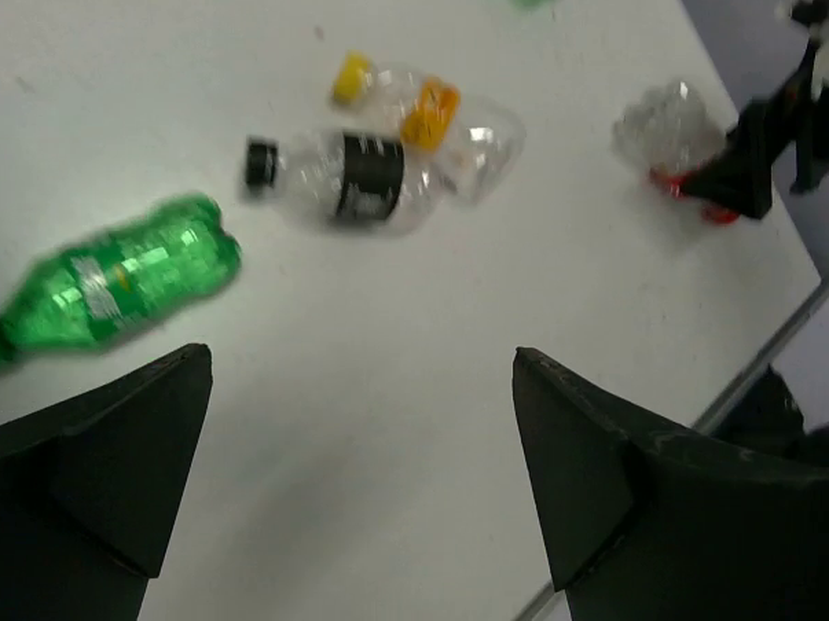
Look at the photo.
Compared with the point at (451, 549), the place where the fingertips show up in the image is higher.
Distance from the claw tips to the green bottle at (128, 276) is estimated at 20.5 cm.
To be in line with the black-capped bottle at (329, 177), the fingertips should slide 2.8 cm left.
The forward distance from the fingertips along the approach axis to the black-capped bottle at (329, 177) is 19.9 cm.
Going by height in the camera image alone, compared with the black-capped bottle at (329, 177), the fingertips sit lower.
